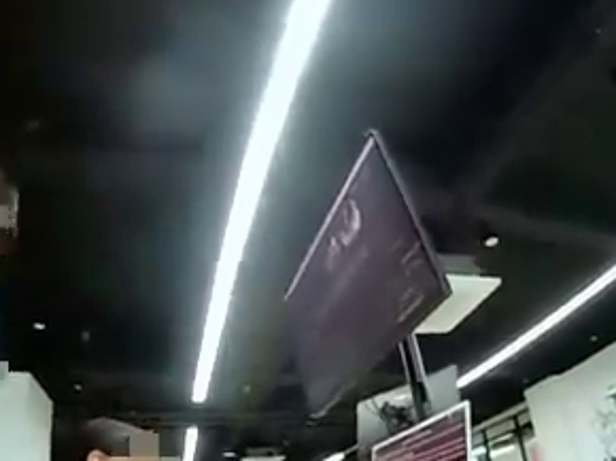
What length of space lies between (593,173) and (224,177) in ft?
7.96

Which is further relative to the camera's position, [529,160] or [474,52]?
[529,160]

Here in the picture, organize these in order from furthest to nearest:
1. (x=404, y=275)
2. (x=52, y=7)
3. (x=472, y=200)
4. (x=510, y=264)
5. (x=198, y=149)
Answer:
(x=510, y=264) → (x=472, y=200) → (x=198, y=149) → (x=52, y=7) → (x=404, y=275)

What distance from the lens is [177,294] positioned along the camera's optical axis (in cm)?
332.6

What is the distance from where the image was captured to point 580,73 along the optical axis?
6.770 feet

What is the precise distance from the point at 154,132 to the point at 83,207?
0.75 meters

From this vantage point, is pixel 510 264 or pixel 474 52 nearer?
pixel 474 52

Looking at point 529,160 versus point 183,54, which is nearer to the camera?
point 183,54

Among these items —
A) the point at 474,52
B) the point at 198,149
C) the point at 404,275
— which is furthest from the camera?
the point at 198,149

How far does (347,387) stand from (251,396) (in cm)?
418.2

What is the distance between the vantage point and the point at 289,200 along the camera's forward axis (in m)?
2.75

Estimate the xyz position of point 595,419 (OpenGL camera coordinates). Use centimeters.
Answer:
(341.1, -215.2, -416.1)

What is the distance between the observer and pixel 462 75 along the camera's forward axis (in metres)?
2.13

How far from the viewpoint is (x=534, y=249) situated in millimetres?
3226

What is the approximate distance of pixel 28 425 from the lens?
12.129 ft

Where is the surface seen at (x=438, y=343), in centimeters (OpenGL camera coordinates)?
(130.6, -111.3, -425.0)

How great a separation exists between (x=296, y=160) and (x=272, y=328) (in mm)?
1750

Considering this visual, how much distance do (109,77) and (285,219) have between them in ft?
4.61

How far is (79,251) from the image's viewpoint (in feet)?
9.41

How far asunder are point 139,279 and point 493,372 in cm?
398.3

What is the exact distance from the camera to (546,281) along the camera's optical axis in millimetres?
3586

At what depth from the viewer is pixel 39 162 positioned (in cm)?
228.7

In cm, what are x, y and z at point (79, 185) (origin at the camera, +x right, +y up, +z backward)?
(-138.3, 30.7, -247.2)
